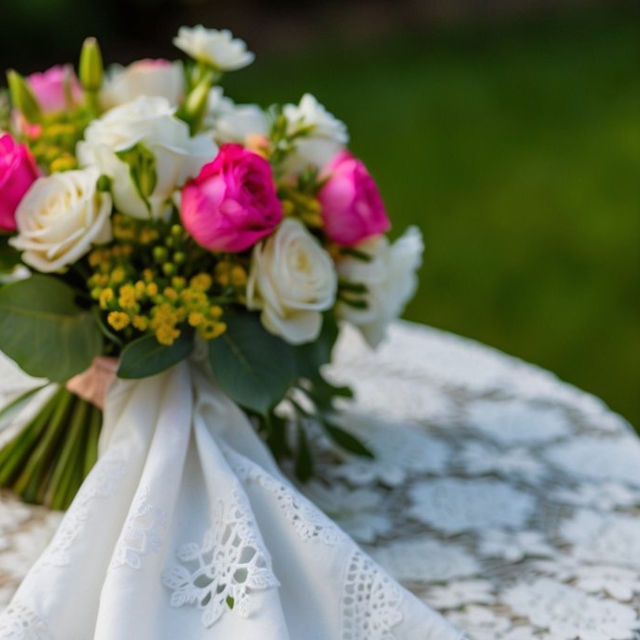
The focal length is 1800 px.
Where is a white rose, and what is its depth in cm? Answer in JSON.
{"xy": [156, 140], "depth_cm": 87.6}
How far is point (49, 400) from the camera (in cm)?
98.9
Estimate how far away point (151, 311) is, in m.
0.893
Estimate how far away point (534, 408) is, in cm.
114.3
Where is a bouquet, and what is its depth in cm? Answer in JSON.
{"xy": [156, 251], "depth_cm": 89.3}
